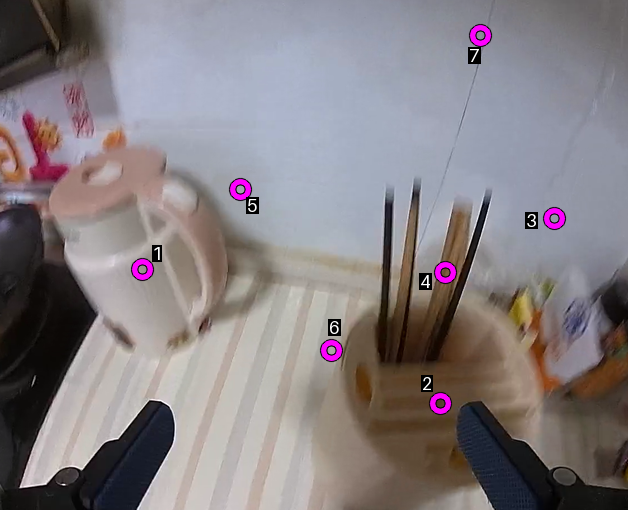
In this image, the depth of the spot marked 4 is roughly 22.5 centimetres.
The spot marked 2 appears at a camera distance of 19.6 centimetres.
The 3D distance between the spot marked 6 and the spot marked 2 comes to 26.1 centimetres.
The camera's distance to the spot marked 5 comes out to 43.7 centimetres.
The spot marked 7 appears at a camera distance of 24.8 centimetres.
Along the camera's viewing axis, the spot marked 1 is 29.7 centimetres out.
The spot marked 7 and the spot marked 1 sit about 39.2 centimetres from each other.
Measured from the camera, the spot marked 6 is 44.7 centimetres away.
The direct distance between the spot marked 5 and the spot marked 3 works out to 40.6 centimetres.
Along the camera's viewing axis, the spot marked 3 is 35.3 centimetres out.
